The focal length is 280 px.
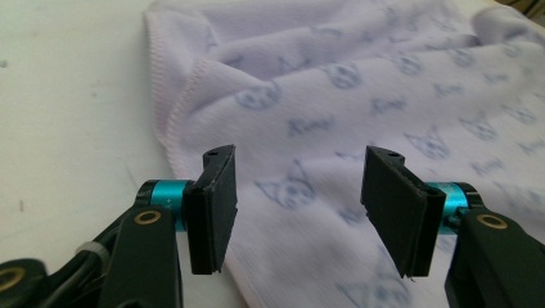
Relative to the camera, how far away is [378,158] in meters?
0.093

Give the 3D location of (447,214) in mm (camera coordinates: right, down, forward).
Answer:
(47, 16, 74)

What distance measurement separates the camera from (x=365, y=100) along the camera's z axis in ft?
0.593

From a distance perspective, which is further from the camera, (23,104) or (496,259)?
(23,104)

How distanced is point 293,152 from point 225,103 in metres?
0.045

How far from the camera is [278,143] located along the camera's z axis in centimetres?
15.0

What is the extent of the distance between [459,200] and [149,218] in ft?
0.265

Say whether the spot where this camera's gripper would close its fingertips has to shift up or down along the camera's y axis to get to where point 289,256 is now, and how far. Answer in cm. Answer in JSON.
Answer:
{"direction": "down", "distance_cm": 3.7}

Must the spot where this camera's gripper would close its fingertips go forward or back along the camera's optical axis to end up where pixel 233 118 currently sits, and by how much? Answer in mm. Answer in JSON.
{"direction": "forward", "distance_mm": 29}

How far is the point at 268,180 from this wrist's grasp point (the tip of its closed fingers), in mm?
26

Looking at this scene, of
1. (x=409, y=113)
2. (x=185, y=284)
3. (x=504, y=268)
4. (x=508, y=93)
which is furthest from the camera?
(x=508, y=93)

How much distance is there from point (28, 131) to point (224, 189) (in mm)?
124

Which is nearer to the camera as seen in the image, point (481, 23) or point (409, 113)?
point (409, 113)

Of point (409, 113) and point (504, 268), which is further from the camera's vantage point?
point (409, 113)

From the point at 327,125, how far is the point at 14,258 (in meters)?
0.155

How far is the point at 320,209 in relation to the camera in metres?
0.123

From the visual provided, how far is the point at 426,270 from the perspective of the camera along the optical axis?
0.075 meters

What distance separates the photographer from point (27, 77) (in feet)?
0.526

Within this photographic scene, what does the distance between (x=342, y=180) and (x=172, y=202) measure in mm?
88

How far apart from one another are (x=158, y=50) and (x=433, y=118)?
0.187 metres

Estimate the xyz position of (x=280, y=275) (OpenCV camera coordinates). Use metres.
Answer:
(0.003, 0.052, 0.118)

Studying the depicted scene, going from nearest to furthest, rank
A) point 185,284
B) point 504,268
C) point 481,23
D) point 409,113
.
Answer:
point 504,268, point 185,284, point 409,113, point 481,23

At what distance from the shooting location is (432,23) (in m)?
0.285

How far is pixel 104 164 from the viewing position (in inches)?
5.34

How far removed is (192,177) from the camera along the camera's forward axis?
117 mm

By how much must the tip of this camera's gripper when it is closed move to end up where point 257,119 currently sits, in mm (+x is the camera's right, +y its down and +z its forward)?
(-18, -25, 34)

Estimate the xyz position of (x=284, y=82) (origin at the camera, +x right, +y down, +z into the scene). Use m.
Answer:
(0.007, -0.042, 0.166)
